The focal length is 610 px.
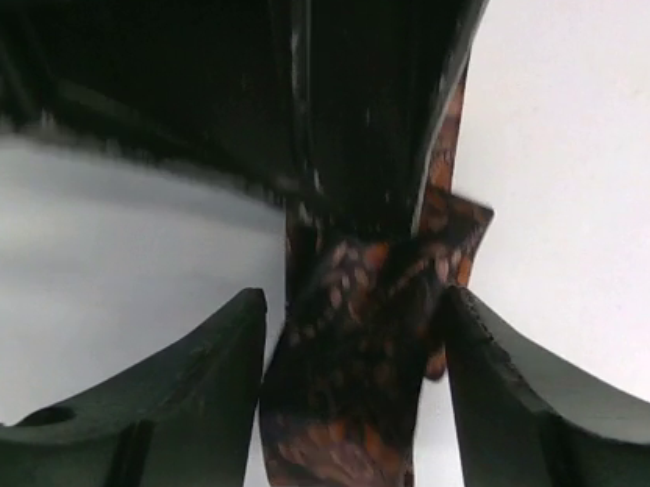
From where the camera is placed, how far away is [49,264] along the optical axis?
0.554ft

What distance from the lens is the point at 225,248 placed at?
0.16m

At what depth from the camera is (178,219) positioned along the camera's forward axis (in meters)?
0.16

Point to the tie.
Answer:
(355, 383)

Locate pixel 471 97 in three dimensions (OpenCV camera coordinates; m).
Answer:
(0.036, -0.036, 0.149)

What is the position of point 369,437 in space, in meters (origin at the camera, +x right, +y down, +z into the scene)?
(0.009, 0.038, 0.120)

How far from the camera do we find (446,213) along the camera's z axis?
0.14 m

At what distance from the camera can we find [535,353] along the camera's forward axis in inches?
3.89

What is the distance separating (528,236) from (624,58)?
50mm

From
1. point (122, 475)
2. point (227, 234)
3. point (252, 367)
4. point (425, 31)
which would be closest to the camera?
point (122, 475)

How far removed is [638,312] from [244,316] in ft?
0.36

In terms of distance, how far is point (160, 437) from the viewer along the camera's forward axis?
0.07 m

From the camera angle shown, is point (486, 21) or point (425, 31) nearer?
point (425, 31)

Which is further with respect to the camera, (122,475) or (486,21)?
(486,21)

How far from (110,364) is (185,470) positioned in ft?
0.34

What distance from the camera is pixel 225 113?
3.71 inches

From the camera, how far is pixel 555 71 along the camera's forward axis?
0.15 meters
